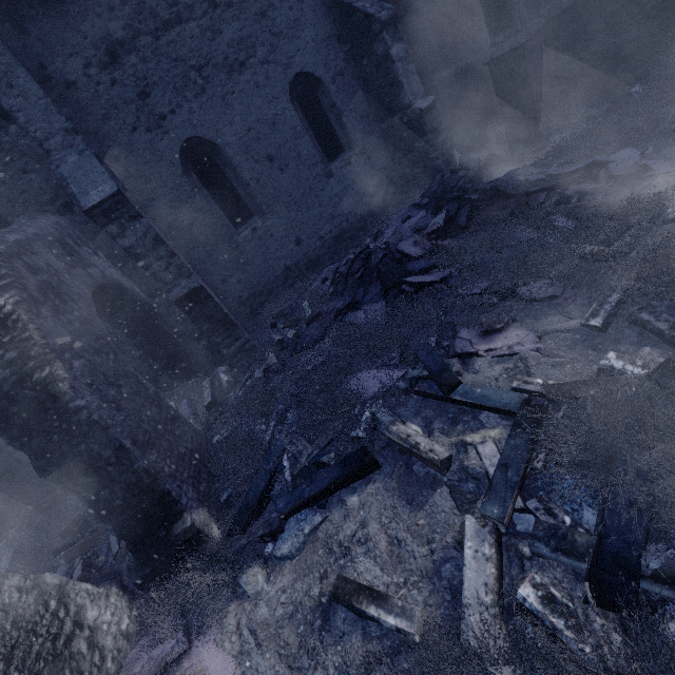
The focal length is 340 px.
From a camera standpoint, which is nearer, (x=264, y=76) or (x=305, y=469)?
(x=305, y=469)

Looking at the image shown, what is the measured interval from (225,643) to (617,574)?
3228 mm

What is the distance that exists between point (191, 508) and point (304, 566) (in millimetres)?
1424

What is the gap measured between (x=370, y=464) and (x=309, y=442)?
1.07m

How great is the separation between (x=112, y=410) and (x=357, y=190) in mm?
7595

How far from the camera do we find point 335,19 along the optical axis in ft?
24.2

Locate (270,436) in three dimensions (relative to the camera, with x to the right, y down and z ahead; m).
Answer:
(-0.95, 1.40, 4.80)

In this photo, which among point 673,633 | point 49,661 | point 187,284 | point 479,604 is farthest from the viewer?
point 187,284

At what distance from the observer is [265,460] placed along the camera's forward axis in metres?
4.46

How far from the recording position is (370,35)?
7.20 m

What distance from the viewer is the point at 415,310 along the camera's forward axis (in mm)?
4988

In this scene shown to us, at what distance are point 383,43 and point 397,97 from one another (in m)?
1.02

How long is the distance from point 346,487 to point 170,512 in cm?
193

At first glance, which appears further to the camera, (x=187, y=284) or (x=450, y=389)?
(x=187, y=284)

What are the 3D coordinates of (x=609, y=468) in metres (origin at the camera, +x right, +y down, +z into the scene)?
(2.00, 0.97, 2.48)

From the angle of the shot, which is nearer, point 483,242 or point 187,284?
point 483,242

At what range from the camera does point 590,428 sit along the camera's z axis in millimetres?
2627

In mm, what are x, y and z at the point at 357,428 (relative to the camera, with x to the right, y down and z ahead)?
(236, 1103, 4082)

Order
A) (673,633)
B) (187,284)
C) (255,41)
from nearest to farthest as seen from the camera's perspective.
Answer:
(673,633) → (187,284) → (255,41)

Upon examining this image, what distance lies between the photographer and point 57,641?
2812mm

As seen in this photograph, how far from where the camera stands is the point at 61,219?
19.8 feet

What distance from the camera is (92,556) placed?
15.9ft

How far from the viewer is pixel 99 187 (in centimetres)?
552
